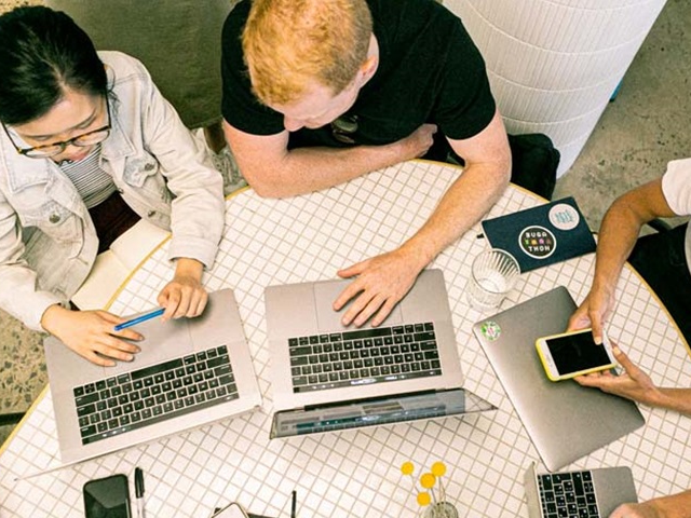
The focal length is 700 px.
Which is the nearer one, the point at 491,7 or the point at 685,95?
the point at 491,7

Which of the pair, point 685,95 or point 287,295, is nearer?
point 287,295

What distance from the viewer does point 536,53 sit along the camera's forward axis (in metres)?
1.78

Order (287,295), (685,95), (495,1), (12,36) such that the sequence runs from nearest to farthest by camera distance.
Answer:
(12,36) < (287,295) < (495,1) < (685,95)

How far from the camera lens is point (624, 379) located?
132 cm

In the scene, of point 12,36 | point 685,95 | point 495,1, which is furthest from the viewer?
point 685,95

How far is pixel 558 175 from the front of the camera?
8.11ft

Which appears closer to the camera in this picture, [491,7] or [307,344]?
[307,344]

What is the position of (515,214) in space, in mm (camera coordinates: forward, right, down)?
(1522, 376, -99)

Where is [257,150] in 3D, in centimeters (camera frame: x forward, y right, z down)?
(150, -19, -23)

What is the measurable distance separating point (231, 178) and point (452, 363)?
826mm

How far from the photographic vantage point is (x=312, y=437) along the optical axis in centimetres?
133

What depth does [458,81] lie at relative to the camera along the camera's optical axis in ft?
4.71

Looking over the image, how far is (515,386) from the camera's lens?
1355 millimetres

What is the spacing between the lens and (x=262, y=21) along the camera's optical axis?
47.9 inches

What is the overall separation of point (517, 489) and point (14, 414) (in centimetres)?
100

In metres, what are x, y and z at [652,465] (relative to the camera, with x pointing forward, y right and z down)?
(1.30, 0.59, 0.40)

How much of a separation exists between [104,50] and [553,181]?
45.5 inches

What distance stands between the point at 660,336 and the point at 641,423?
20cm

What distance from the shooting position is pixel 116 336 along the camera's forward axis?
1.36 meters

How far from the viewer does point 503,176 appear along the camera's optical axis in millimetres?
1537

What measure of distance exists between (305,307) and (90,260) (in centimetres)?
58

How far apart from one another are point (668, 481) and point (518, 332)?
39cm
